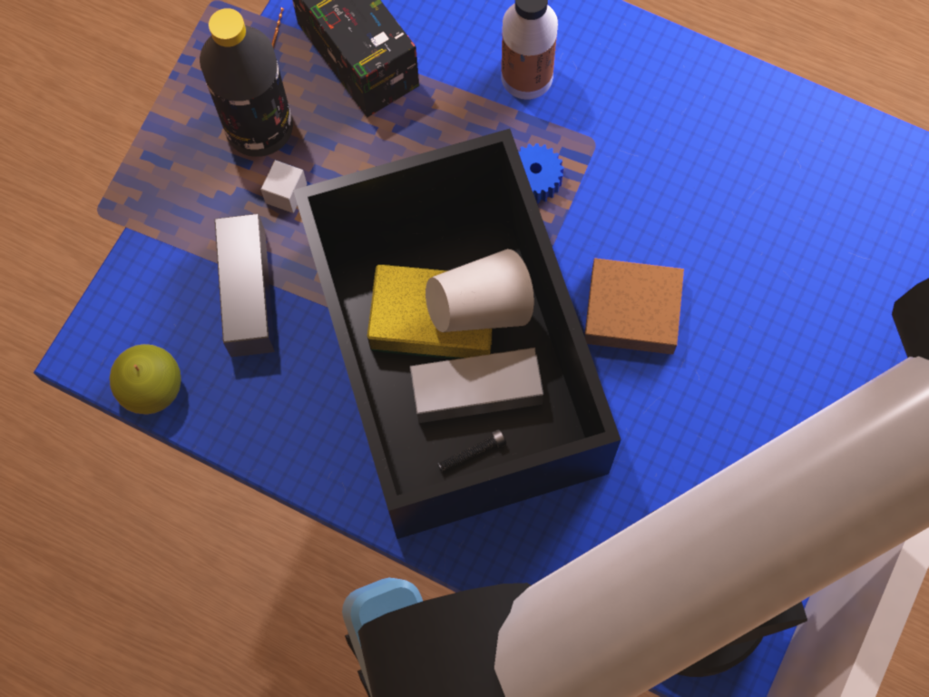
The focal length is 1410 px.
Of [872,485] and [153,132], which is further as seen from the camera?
[153,132]

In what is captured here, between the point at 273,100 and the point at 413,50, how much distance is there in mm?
142

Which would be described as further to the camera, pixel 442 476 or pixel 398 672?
pixel 442 476

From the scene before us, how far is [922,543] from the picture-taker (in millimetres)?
942

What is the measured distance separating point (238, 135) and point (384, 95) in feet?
0.485

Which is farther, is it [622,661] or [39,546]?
[39,546]

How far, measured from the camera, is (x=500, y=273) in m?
1.232

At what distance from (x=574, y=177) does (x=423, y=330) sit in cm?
22.8

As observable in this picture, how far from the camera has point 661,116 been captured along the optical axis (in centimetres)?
139.4

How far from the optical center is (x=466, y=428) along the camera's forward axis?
129.1 cm

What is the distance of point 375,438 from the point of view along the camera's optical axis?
1.168 m

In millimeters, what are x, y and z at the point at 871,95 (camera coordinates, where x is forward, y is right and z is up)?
(2361, 680, 422)

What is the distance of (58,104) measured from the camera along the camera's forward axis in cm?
237.4

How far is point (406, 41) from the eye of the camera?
1.336 meters

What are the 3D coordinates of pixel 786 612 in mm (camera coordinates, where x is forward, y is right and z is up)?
(1026, 234, -191)

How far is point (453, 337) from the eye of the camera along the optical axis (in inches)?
50.35

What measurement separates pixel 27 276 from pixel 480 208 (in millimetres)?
1163
